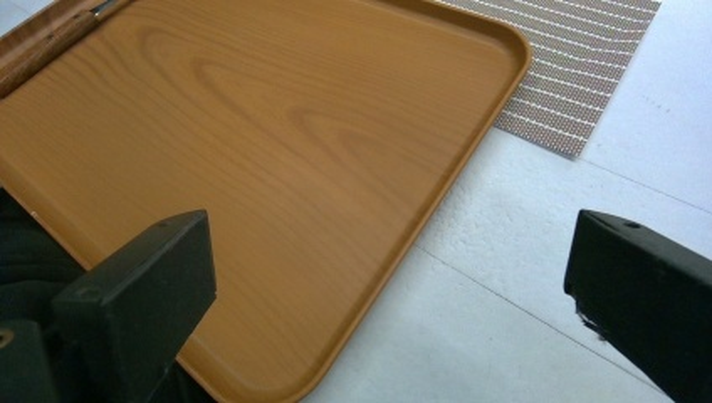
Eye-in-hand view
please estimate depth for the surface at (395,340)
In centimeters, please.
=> 16.7 centimeters
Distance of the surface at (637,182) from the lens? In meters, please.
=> 0.190 meters
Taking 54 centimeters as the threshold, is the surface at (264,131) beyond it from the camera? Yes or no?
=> no
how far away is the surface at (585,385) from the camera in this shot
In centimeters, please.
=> 15.0 centimeters
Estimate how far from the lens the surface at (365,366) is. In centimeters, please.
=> 16.4 centimeters
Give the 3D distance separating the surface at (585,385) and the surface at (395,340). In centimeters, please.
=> 8.0 centimeters
